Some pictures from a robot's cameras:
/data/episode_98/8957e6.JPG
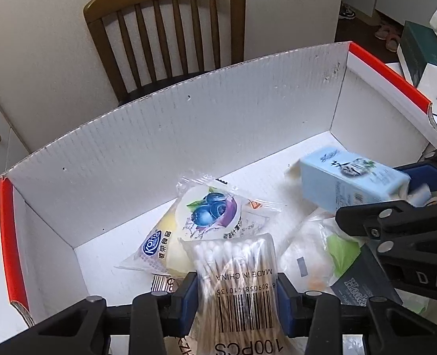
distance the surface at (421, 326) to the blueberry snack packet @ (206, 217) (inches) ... 5
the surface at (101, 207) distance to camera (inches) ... 9
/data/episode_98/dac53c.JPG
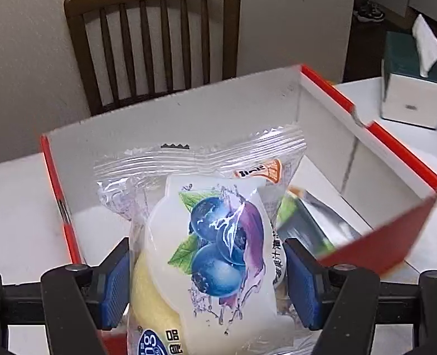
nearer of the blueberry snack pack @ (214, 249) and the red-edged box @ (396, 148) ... blueberry snack pack
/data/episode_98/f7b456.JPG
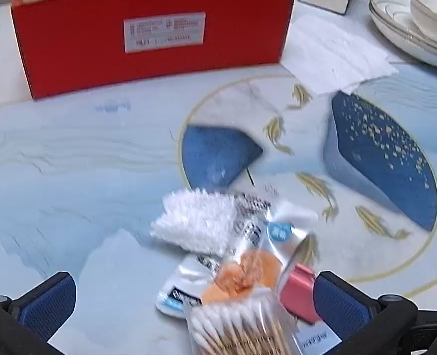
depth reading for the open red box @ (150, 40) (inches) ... 13
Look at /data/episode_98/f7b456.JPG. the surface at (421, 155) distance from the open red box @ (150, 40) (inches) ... 12
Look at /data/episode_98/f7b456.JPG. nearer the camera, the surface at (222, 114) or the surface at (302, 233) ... surface at (302, 233)
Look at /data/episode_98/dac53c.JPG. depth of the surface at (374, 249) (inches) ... 12
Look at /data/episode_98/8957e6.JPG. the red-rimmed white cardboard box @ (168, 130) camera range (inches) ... 8
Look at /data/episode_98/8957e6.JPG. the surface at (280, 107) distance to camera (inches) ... 9
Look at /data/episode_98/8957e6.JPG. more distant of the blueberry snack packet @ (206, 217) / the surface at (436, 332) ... blueberry snack packet @ (206, 217)
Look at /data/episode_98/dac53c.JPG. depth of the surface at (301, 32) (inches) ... 51
